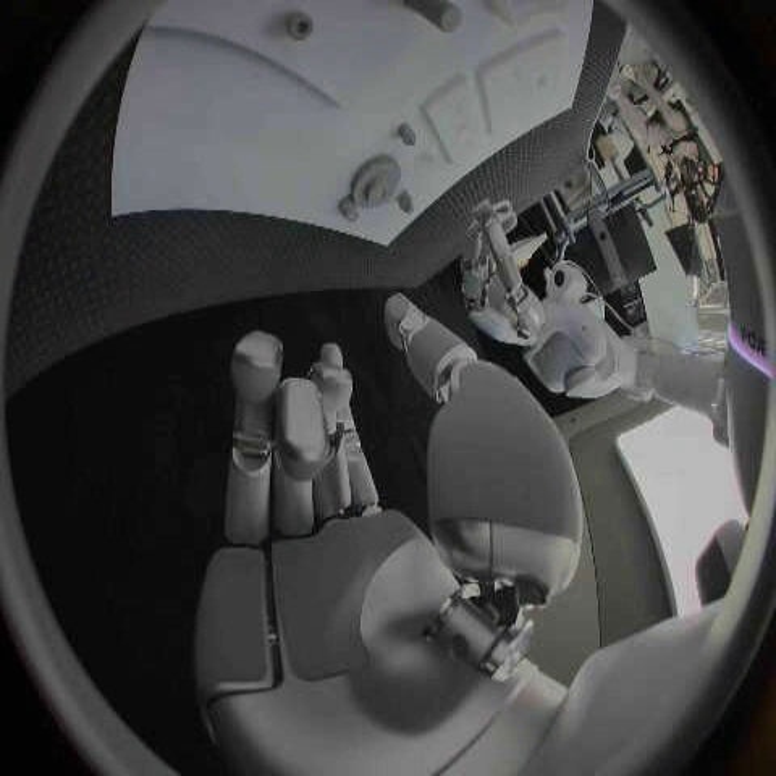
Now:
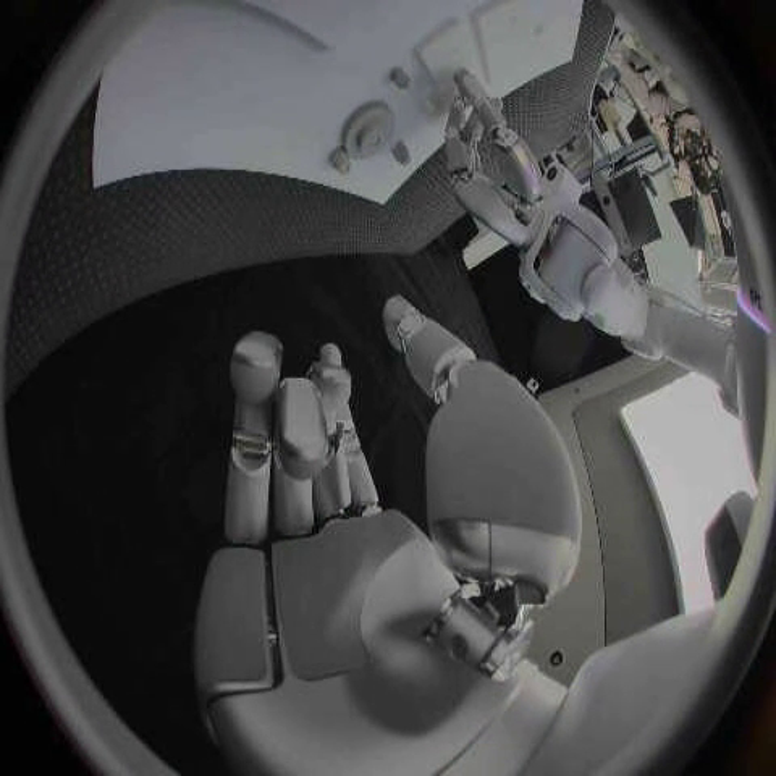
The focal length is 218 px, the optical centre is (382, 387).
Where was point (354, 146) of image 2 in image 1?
[362, 196]
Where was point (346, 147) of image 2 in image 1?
[354, 197]
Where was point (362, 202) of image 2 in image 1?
[368, 245]
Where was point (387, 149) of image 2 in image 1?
[392, 199]
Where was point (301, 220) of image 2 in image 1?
[309, 260]
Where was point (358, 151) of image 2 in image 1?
[365, 201]
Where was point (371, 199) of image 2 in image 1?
[376, 242]
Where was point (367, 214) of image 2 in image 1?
[372, 254]
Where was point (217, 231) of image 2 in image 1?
[230, 268]
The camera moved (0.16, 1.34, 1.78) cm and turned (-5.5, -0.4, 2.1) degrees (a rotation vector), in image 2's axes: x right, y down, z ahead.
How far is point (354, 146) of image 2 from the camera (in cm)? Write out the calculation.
In image 1: (362, 196)
Lens distortion: too large to triangulate
Depth by eye ≈ 17.4 cm
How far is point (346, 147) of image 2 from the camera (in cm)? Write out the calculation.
In image 1: (354, 197)
Lens distortion: too large to triangulate
Depth by eye ≈ 17.6 cm
